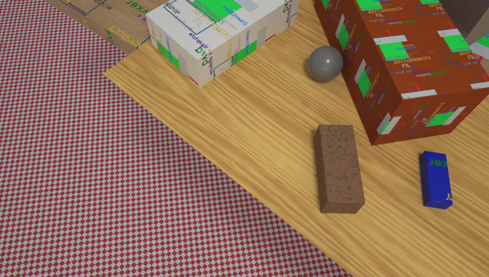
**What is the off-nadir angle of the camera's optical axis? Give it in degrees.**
30°

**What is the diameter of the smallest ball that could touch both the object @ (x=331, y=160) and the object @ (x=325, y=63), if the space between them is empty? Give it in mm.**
75 mm

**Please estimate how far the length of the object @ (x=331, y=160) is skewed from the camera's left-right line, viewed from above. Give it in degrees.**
90°

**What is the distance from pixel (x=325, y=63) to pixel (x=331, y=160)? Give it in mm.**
126 mm

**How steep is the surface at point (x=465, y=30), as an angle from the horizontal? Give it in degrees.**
90°

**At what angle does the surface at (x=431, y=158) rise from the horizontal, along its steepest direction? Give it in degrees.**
0°

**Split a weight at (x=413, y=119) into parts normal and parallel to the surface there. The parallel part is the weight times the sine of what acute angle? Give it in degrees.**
90°

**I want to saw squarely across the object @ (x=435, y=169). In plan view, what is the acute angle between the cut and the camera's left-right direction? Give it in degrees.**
4°

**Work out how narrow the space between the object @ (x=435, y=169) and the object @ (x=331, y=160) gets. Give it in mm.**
74 mm

